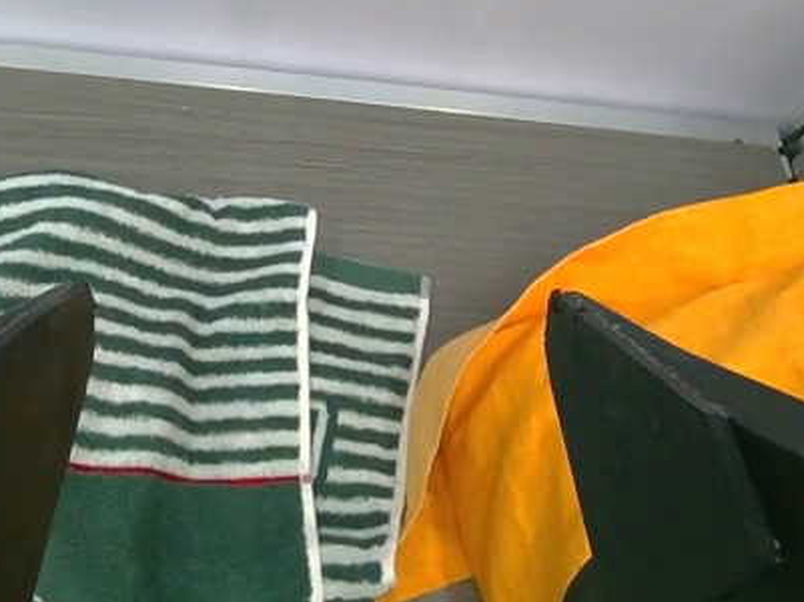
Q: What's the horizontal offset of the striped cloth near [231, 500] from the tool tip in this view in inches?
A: left 1.8
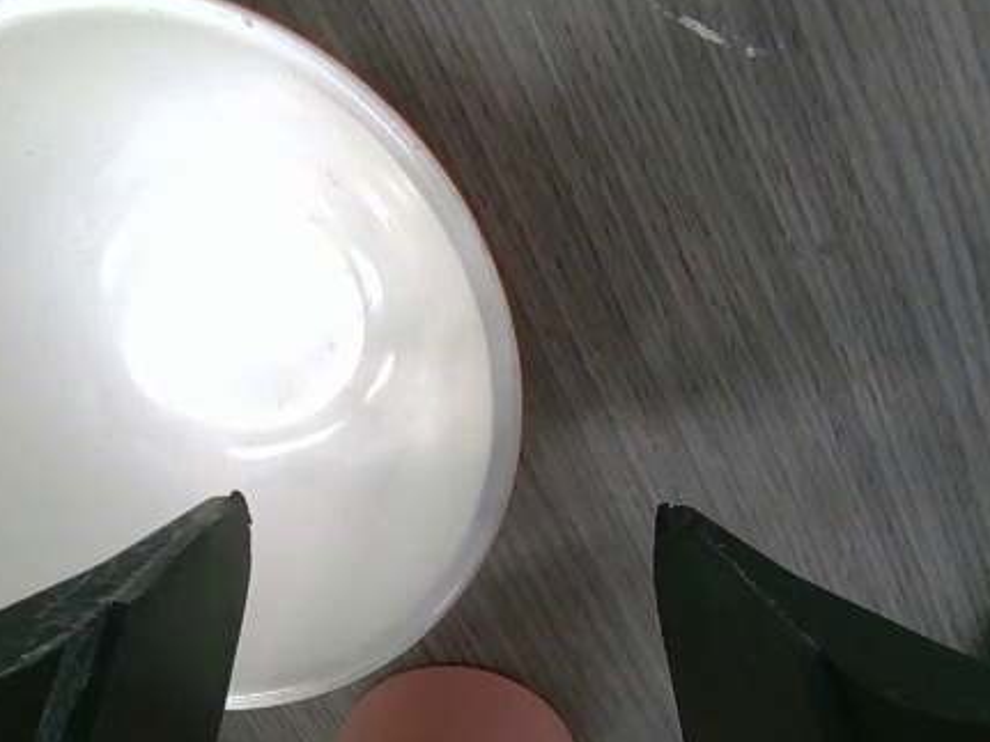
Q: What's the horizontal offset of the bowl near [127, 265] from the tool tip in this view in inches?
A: left 2.5
